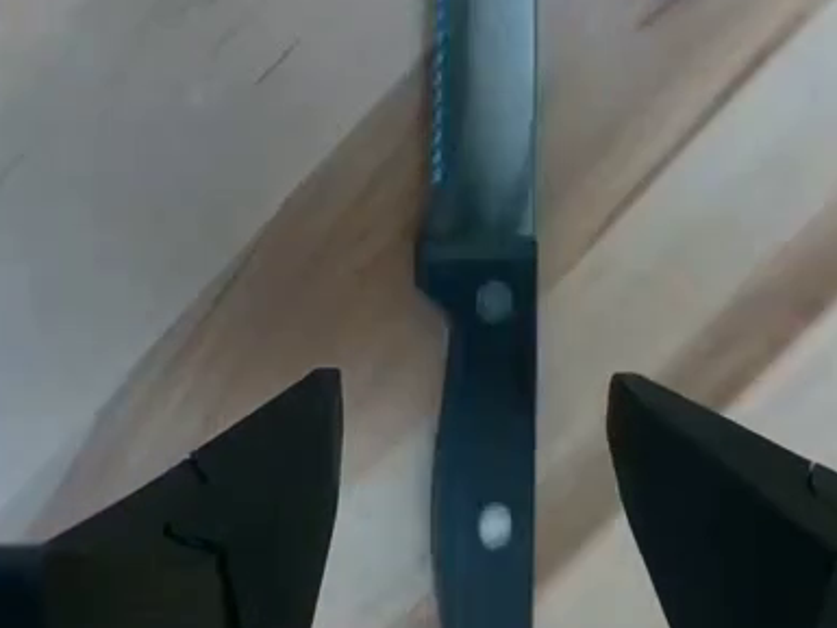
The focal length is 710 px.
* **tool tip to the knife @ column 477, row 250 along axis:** 0.02 m
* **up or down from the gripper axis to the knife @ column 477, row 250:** up
